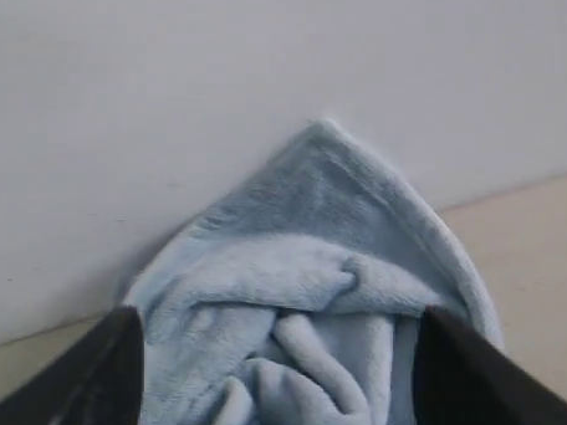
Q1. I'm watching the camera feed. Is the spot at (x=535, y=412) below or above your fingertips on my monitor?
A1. Below.

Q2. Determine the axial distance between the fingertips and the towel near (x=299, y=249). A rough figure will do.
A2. 295 mm.

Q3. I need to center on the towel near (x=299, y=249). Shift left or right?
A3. Right.

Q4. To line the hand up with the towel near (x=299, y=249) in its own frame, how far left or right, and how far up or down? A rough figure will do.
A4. Right: 15 mm, down: 124 mm.

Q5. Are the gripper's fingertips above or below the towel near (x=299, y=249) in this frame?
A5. Below.

